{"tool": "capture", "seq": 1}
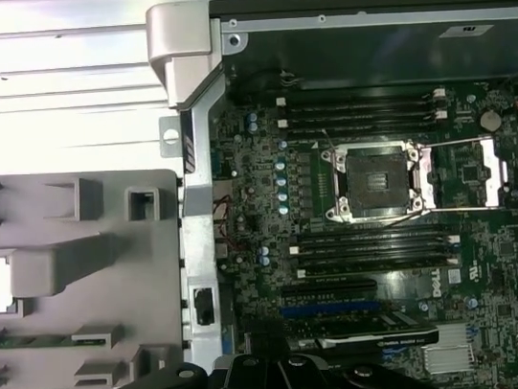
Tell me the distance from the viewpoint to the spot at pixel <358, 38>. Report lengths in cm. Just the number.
24.0
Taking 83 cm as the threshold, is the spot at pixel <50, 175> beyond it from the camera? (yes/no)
No.
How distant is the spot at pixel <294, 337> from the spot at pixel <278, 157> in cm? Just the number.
16.0
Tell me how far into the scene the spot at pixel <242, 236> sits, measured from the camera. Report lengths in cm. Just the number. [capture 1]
35.5
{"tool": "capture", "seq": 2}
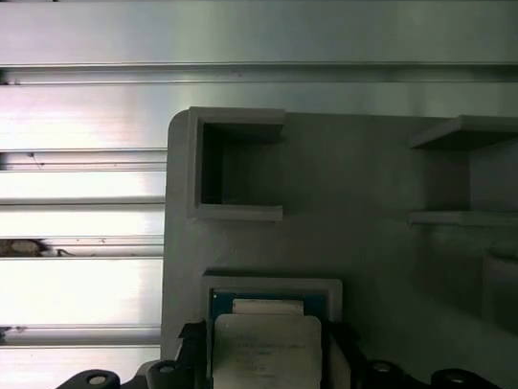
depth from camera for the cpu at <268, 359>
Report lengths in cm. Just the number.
14.5
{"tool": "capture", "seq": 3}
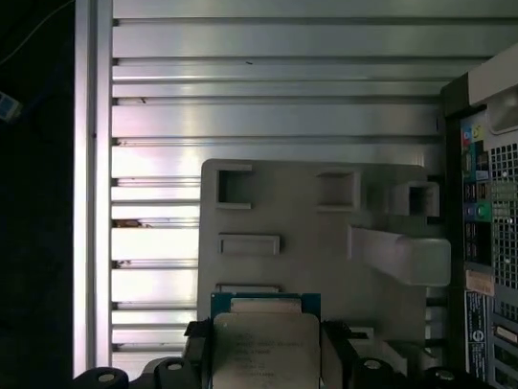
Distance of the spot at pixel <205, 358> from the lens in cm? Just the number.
13.2
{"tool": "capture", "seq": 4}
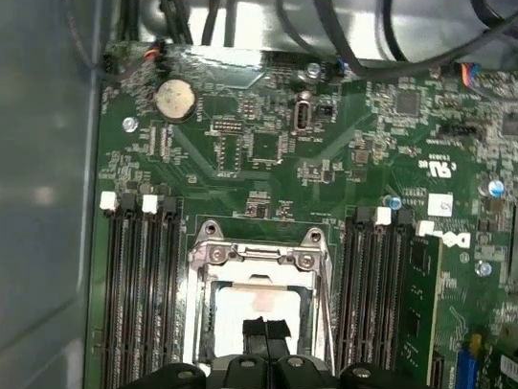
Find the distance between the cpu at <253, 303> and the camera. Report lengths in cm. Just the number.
19.8
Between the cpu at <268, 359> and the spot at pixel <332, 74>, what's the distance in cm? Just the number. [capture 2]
12.8
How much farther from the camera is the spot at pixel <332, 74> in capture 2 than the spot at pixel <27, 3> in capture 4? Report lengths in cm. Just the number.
4.6
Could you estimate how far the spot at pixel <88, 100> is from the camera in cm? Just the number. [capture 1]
36.8
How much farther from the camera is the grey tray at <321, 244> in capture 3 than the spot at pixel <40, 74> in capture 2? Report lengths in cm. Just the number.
19.1
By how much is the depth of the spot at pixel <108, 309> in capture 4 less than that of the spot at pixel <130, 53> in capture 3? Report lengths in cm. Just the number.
16.4
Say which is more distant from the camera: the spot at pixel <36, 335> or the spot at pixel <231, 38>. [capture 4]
spot at pixel <231, 38>
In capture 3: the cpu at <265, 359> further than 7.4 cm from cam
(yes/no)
Yes.
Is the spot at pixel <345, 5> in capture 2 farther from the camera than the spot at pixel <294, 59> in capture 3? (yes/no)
No.
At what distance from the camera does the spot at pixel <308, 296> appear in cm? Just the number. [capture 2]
15.5
